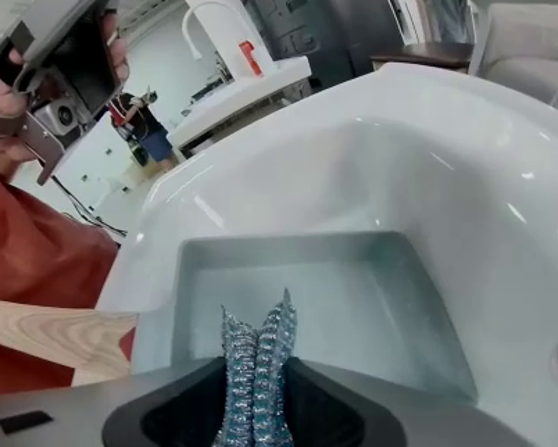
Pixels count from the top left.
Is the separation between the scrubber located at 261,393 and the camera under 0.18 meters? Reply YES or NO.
YES.
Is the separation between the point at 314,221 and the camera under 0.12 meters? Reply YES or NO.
NO.
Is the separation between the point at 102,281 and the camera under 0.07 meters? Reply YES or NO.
NO.
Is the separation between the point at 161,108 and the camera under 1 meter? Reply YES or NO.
NO.
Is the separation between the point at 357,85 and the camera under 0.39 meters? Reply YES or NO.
YES.
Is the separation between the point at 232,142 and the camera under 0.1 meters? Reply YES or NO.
NO.
